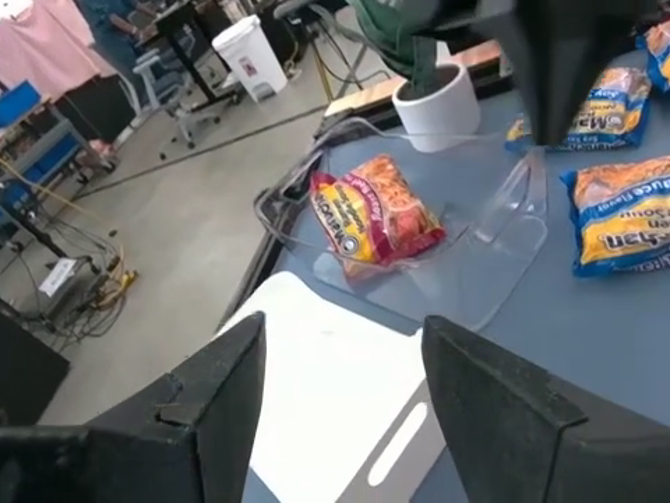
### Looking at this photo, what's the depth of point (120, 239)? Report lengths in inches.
~133 inches

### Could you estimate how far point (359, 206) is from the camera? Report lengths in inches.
~19 inches

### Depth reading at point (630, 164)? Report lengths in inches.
~15 inches

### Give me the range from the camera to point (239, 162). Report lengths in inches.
~130 inches

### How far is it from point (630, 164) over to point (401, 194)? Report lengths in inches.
~8 inches

